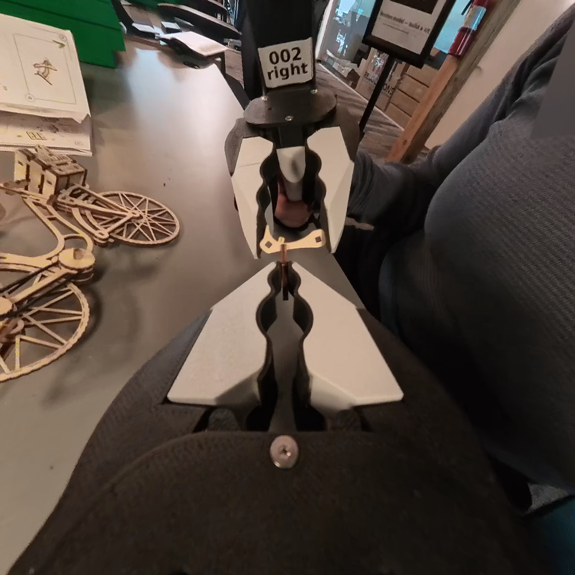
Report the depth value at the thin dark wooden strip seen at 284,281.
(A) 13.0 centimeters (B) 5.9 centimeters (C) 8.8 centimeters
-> (A)
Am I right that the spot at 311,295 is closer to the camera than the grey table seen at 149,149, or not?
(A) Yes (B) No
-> (A)
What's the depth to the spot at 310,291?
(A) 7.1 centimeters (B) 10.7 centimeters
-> (B)
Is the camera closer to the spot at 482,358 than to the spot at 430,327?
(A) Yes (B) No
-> (A)
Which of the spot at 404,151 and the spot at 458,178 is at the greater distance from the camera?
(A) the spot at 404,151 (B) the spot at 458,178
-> (A)
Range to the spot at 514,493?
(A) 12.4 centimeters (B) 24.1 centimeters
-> (B)
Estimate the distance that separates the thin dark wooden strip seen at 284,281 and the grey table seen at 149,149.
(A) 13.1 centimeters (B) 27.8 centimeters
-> (B)
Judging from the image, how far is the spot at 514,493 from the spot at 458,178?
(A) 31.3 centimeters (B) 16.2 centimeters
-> (A)
